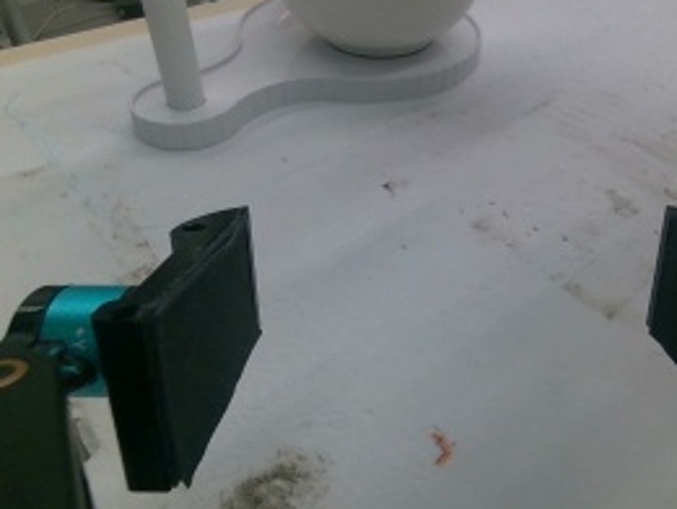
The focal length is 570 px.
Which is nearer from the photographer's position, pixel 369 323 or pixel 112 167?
pixel 369 323

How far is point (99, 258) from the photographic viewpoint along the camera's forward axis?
249 millimetres

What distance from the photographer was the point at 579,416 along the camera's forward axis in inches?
7.33

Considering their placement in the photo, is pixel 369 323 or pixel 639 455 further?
pixel 369 323

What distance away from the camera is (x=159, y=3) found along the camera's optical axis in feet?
0.912

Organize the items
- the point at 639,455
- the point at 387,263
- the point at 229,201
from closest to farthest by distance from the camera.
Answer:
the point at 639,455
the point at 387,263
the point at 229,201

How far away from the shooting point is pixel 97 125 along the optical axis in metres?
0.327

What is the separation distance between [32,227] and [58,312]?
0.670ft

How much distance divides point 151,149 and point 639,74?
0.324 m

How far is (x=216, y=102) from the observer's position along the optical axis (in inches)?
12.52

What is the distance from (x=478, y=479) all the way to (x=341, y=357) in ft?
0.210

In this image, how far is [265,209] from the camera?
0.886 feet

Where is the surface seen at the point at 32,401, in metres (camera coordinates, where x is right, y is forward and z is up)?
(-0.032, 0.064, -0.015)

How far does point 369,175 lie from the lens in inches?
11.33

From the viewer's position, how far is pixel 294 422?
19.1 cm

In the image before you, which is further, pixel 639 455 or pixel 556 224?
pixel 556 224

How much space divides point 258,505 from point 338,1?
261 millimetres

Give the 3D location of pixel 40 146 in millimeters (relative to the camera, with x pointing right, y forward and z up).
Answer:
(-155, 312, 57)

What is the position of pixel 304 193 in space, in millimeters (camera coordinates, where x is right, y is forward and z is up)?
(-16, 278, 30)

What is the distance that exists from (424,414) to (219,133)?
19.3 centimetres

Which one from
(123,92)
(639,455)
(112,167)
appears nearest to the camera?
(639,455)

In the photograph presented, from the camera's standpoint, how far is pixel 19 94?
353 mm

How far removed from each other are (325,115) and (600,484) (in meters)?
0.241
